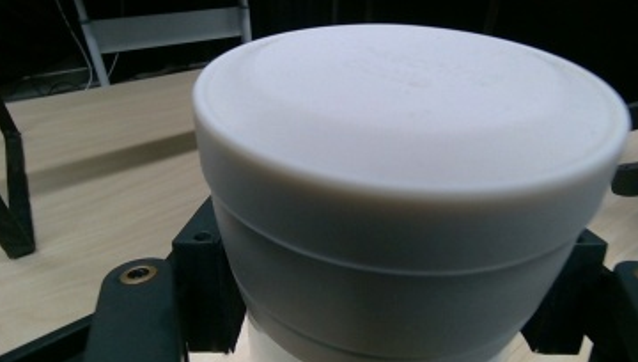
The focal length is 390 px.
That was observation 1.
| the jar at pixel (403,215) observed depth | 1.7 inches |
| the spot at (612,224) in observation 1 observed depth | 10.6 inches |
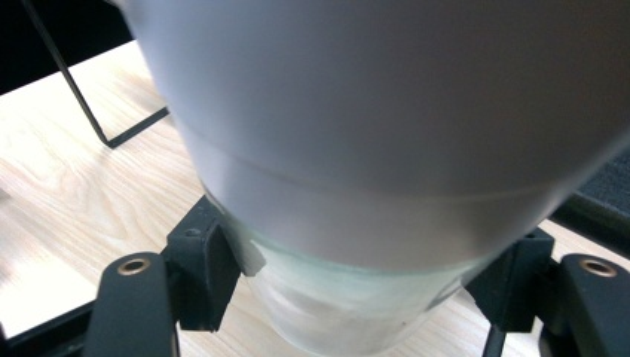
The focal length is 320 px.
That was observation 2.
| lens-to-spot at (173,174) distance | 14.3 inches |
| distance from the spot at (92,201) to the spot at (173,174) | 3.2 inches |
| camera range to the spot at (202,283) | 2.9 inches |
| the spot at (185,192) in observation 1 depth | 11.4 inches |
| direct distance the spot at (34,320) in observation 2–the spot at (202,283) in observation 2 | 11.3 inches |
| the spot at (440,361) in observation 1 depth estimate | 2.4 inches |
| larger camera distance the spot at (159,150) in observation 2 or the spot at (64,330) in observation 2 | the spot at (159,150) in observation 2 |
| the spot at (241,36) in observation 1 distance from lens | 79.6 inches |
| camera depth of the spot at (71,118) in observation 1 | 15.6 inches |
